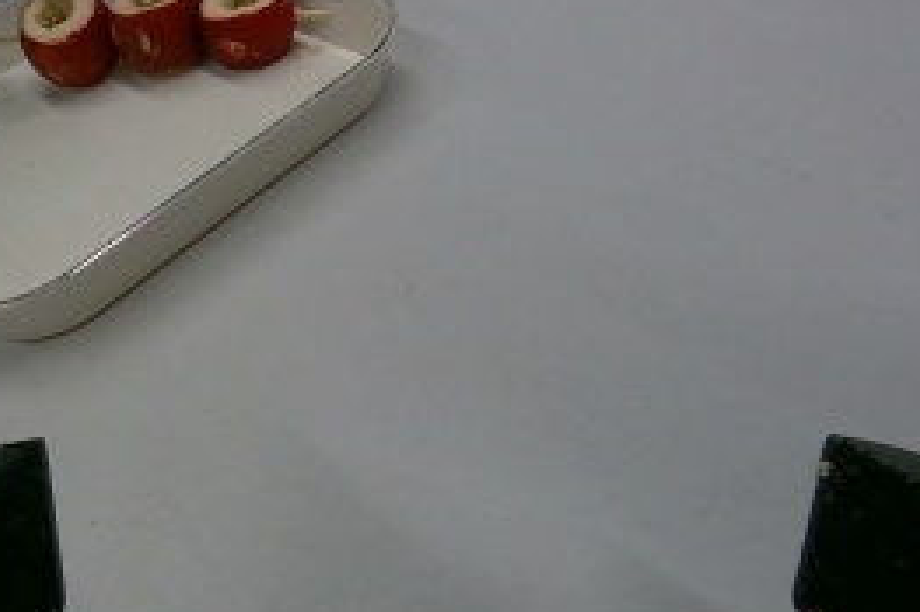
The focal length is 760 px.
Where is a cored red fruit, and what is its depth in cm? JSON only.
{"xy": [71, 50], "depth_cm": 23.6}
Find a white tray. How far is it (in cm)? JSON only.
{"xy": [15, 190], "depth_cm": 22.3}
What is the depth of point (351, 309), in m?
0.172
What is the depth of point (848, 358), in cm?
14.0
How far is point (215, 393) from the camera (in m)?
0.164
